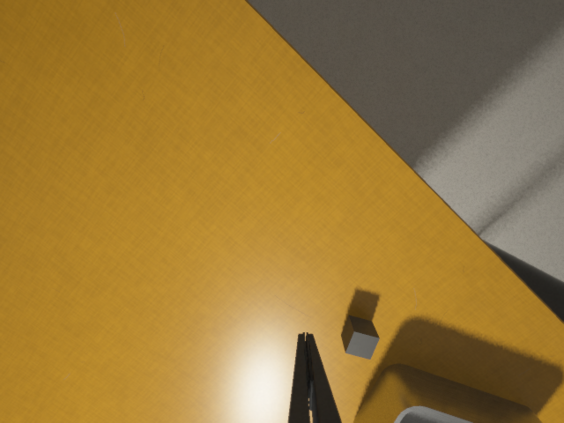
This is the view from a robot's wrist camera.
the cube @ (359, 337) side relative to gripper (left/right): right
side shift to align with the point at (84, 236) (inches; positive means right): -9.2
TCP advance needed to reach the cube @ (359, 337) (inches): 4.6
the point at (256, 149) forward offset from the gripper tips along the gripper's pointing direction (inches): 5.5
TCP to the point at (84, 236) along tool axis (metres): 0.145
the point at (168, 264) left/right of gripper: left
